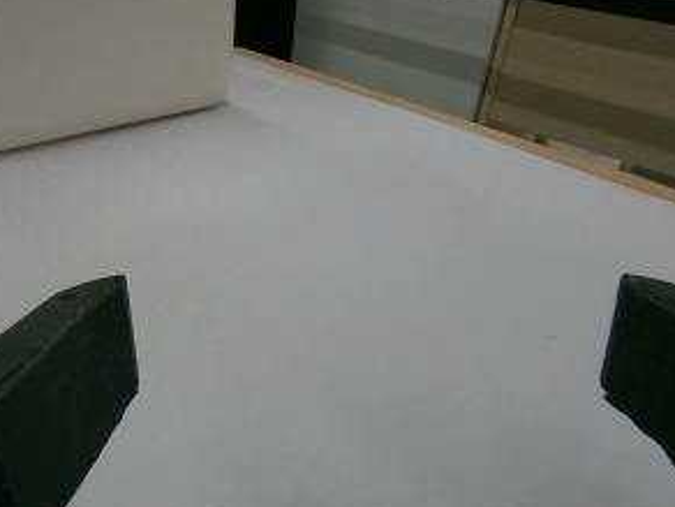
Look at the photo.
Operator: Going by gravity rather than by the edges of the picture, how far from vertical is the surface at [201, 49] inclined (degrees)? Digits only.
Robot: 4
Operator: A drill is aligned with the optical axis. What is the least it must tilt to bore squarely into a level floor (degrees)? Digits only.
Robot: 57
